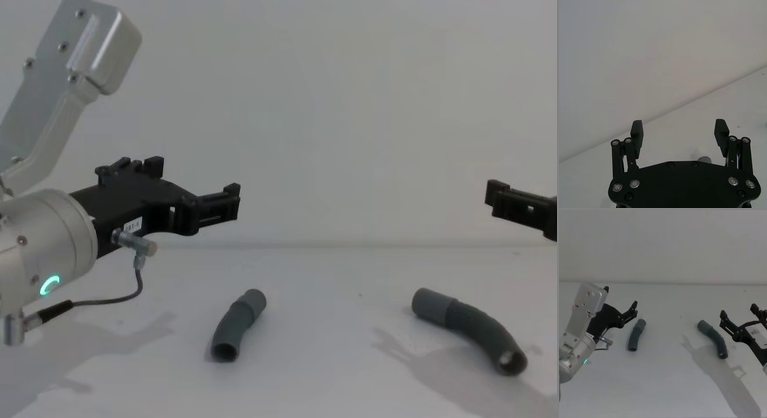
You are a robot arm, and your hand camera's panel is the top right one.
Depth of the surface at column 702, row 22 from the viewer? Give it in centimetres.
approx. 42.1 cm

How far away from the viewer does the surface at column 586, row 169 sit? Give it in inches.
approx. 15.4 in

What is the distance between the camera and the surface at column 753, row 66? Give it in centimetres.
approx. 57.2 cm

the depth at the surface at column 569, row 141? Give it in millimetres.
approx. 429 mm

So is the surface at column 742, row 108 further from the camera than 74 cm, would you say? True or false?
false

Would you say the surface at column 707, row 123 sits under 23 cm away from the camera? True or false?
false

